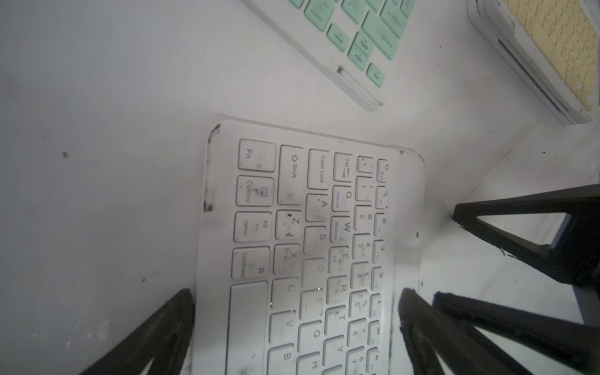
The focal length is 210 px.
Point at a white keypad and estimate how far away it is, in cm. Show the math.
Pixel: (257, 152)
Endpoints: (238, 153), (275, 157)
Apparent span = sqrt((275 - 238)^2 + (157 - 153)^2) = 37 px
True span ≈ 1.8 cm
Distance from the camera = focal length * true span / apparent span = 210 * 1.8 / 37 = 10.2 cm
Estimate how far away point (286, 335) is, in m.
0.110
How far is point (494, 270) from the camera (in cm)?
20.5
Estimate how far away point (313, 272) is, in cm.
11.6
